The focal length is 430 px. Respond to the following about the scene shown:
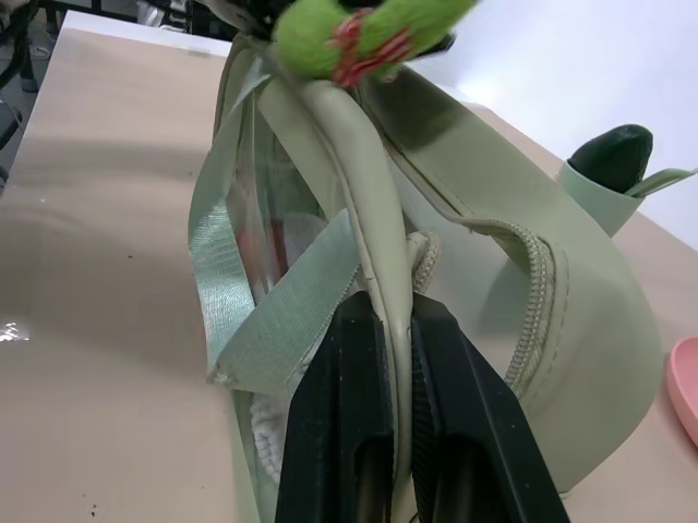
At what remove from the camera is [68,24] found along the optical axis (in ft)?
2.00

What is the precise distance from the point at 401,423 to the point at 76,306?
230mm

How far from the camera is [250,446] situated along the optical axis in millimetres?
201

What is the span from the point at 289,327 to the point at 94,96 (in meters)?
0.46

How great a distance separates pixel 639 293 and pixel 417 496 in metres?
0.07

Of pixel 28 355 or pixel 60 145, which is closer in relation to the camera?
pixel 28 355

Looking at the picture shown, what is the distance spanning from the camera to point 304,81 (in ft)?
0.40

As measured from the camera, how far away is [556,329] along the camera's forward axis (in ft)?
0.28

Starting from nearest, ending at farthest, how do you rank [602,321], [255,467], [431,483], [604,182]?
[431,483], [602,321], [255,467], [604,182]

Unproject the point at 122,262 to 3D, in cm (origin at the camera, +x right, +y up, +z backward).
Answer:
(-14.1, -0.1, -27.4)

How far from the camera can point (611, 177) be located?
352 mm

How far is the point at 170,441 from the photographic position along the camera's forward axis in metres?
0.19

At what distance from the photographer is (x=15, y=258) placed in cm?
25.2

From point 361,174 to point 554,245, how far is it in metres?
0.04

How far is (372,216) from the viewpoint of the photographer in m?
0.09

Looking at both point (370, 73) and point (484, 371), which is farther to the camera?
point (370, 73)

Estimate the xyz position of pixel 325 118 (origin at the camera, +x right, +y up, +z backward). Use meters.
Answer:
(-0.005, 0.038, -0.115)

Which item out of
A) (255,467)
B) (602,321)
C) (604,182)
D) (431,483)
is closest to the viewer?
(431,483)

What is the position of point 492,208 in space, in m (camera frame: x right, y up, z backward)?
(0.040, 0.014, -0.118)

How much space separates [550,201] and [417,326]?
6.6cm

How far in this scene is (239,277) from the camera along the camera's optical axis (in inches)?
7.42

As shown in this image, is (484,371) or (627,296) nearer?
(484,371)
